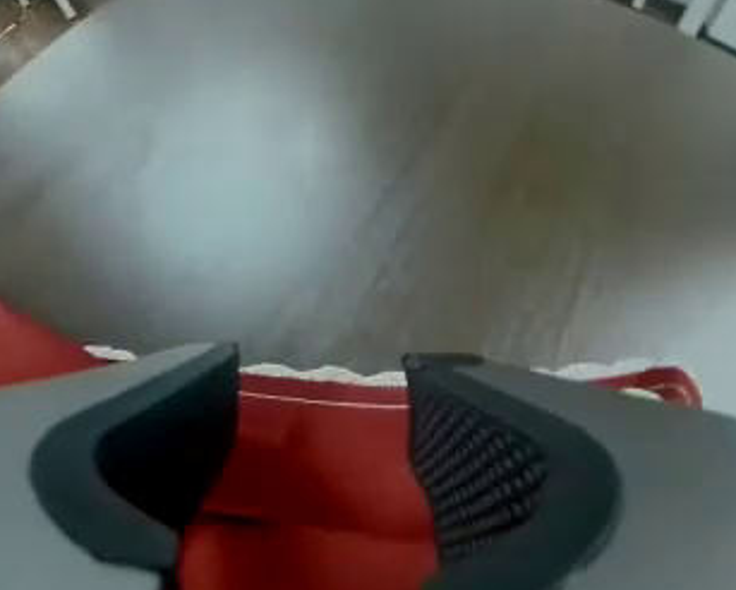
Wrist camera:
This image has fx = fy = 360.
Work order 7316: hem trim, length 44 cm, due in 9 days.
Operator: Along the viewing direction, how far away is the point at (406, 255)? No need to be exact. Say it as you would aloud.
Robot: eighteen centimetres
Operator: Along the viewing direction, how far away is the point at (557, 166)? No need to be exact. Say it as you would aloud.
Robot: eighteen centimetres
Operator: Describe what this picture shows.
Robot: A gripper with two dark fingers is held over red fabric with a scalloped white trim, lying on a smooth greyish-brown surface.
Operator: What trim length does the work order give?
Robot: The work order gives a trim length of 44 cm.
Operator: Estimate how far from the lens the white-stitched hem at (322, 387) is. No need to be exact. Say it as you would aloud.
Robot: fifteen centimetres
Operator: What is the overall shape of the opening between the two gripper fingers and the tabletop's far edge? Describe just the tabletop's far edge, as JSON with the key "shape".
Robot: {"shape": "curved"}
Operator: What is the distance between the camera and the point at (583, 29)? No need to be exact. Say it as you would aloud.
Robot: twenty-one centimetres
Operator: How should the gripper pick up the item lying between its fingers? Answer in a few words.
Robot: Pinch a fold and lift gently.
